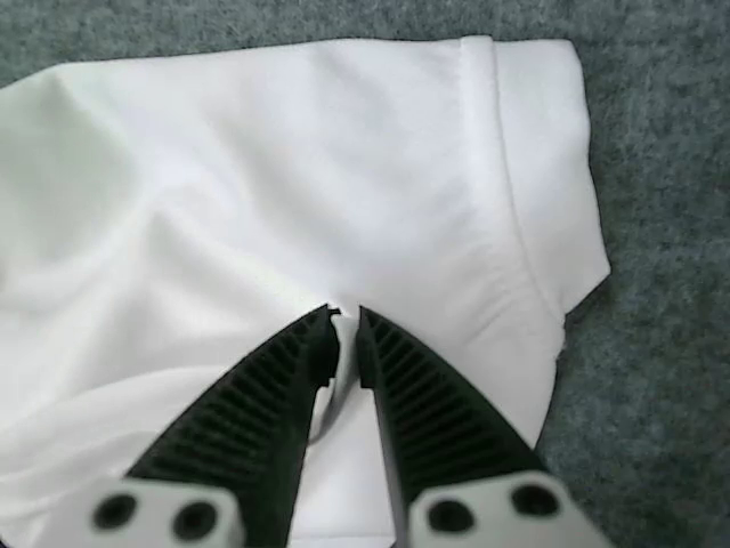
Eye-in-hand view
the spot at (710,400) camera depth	7.0 inches
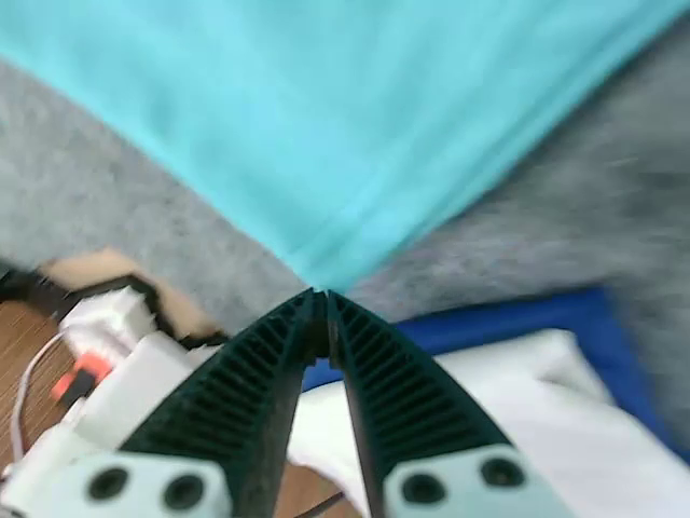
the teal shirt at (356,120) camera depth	5.4 inches
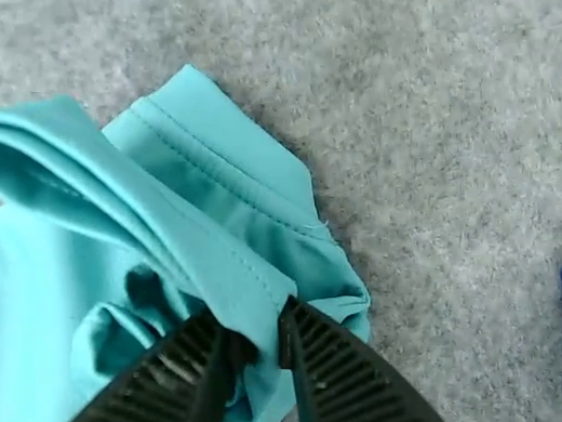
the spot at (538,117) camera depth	7.7 inches
